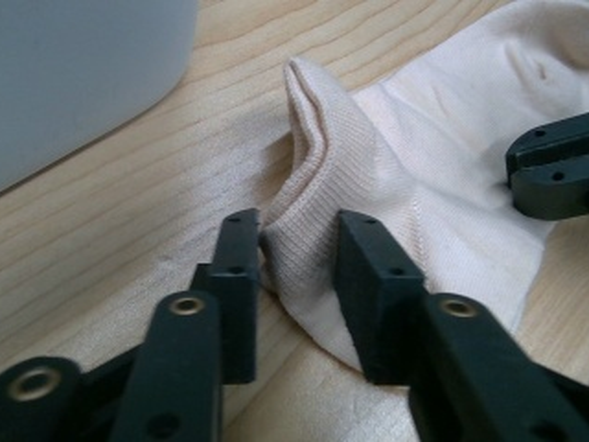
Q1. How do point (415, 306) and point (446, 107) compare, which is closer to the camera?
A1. point (415, 306)

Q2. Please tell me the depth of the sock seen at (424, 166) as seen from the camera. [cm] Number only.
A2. 13.4

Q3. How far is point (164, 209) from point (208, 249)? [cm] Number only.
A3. 1.8

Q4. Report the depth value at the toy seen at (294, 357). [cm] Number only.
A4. No toy in view

